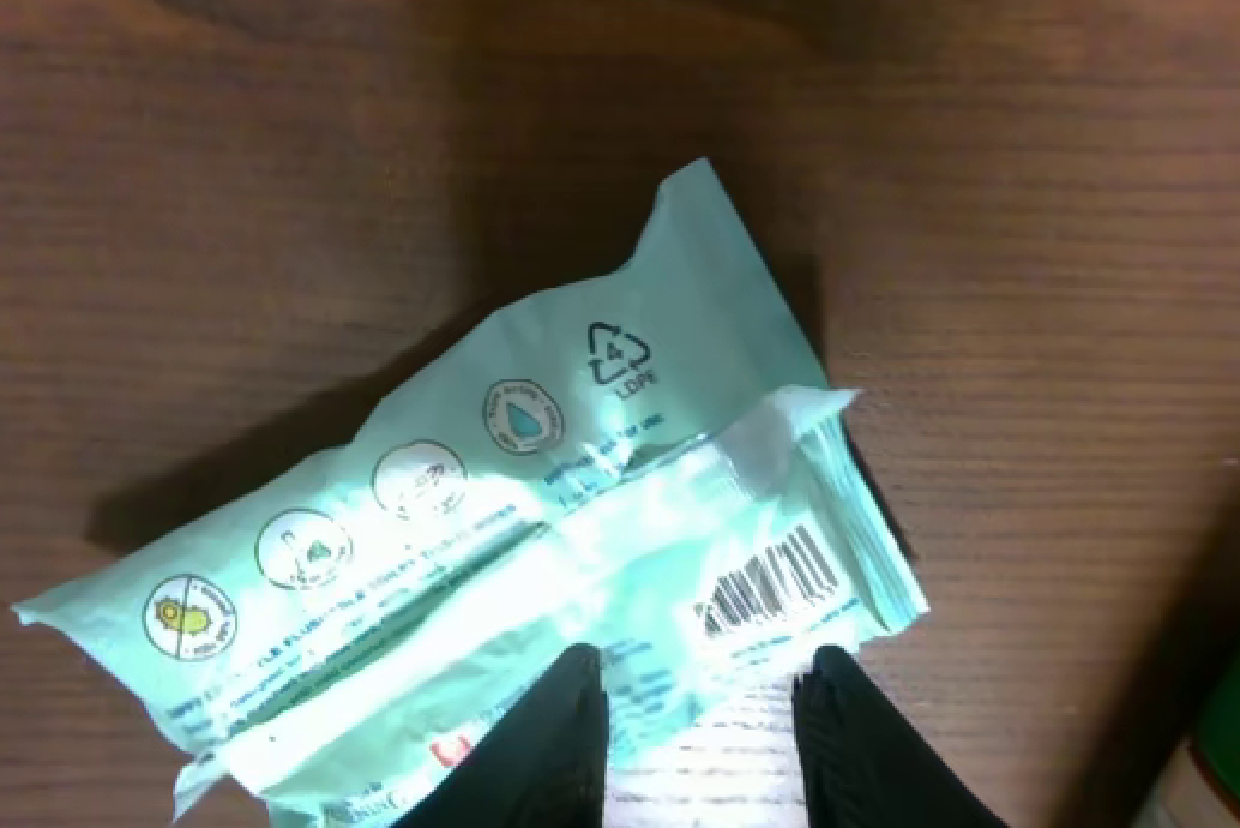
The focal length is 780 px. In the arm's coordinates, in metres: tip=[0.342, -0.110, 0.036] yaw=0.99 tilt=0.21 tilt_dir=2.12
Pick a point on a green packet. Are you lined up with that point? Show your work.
Green packet: pixel (476, 498)
Where the gripper would land: (665, 528)
Offset right in the picture ≈ -0.030 m
Offset up in the picture ≈ 0.015 m
Picture right, in the arm's axes = (cos(yaw), sin(yaw)) = (cos(0.99), sin(0.99)) = (0.549, 0.836)
Picture up, in the arm's axes = (-sin(yaw), cos(yaw)) = (-0.836, 0.549)
Move = offset right * picture right + offset up * picture up = -0.030 * (0.549, 0.836) + 0.015 * (-0.836, 0.549) = (-0.029, -0.017) m
Target = tip + move = (0.342, -0.110) + (-0.029, -0.017) = (0.313, -0.127) m
Length of the move = sqrt((-0.029)^2 + (-0.017)^2) = 0.034 m
Lined up (within 0.02 m)? 0.034 >= 0.02, so no
